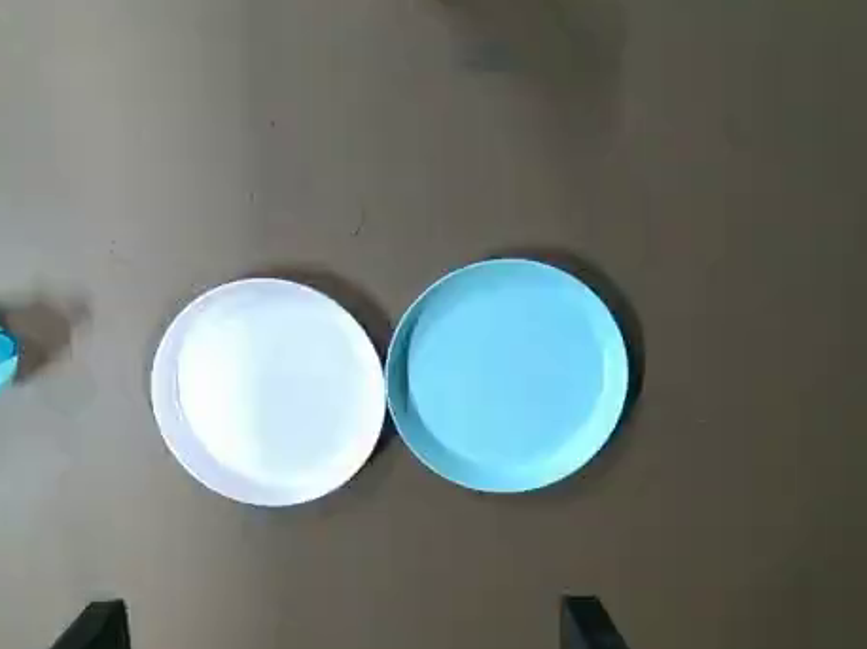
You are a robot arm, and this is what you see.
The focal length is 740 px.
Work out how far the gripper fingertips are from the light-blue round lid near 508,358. About 42.7 cm.
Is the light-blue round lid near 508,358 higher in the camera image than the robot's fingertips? Yes.
